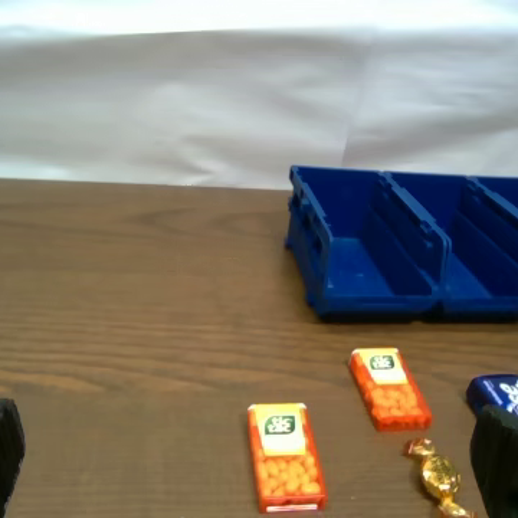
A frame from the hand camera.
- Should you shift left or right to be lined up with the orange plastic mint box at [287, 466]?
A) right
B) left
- A)
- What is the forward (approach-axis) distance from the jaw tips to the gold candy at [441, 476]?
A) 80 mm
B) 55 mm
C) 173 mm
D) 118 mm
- D)
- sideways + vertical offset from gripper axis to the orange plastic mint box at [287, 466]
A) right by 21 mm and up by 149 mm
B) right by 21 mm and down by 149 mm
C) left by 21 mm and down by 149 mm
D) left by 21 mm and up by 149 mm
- B)
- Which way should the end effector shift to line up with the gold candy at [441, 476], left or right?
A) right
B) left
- A)
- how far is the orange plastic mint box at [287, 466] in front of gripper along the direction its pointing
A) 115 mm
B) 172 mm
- A)
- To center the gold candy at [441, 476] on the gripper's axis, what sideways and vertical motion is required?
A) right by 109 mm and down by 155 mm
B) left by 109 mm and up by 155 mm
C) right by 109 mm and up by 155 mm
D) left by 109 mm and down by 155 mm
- A)
